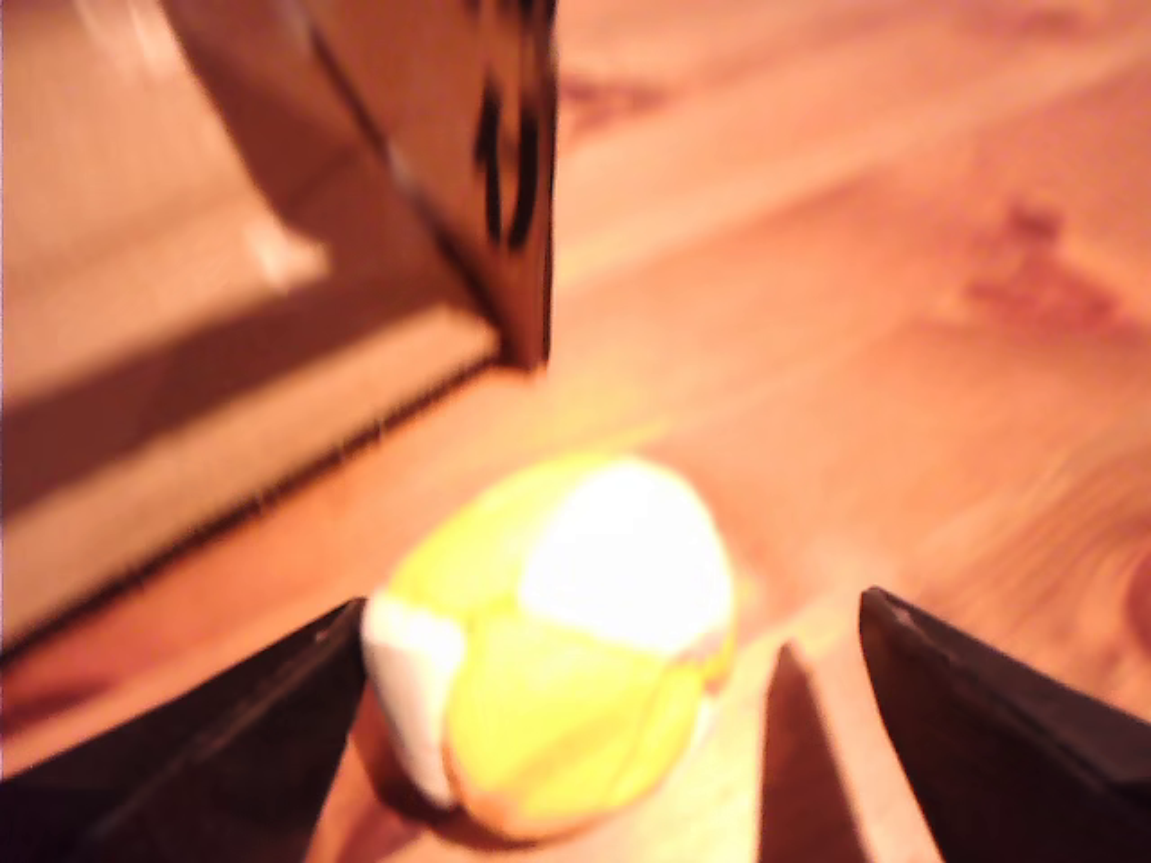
Measured across, the footbag comes to 5.2 cm.
The depth of the footbag is 10.2 cm.
